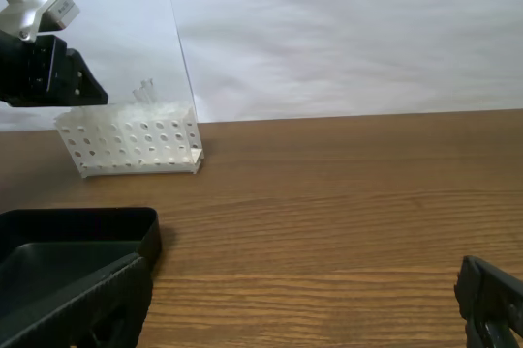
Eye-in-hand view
[request] What's the approach-axis offset to the black tray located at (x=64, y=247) from the fingertips, in millimetres? A rough figure will do.
[reply] 193 mm
[request] Compute the lateral displacement of the black tray from the center of the fingertips. Measure in millimetres. A rough figure will do.
[reply] 269 mm to the left
